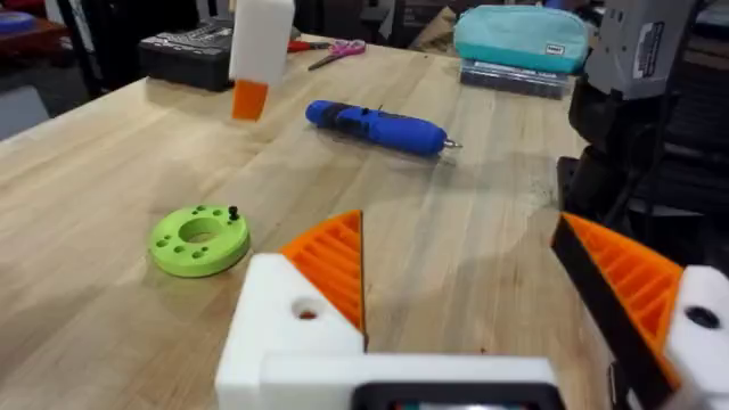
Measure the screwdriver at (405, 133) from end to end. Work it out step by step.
True size ≈ 22.7 cm
Edges: (306, 108), (460, 147)
Apparent size = √((460 - 306)² + (147 - 108)²) = 159 px
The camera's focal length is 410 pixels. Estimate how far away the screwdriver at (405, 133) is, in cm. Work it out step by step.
Distance = focal length × true size / apparent size = 410 × 22.7 / 159 = 58.5 cm
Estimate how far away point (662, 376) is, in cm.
13.9
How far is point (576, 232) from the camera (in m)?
0.182
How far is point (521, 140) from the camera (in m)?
0.620
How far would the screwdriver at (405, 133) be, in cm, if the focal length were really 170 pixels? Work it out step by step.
Distance = focal length × true size / apparent size = 170 × 22.7 / 159 = 24.3 cm
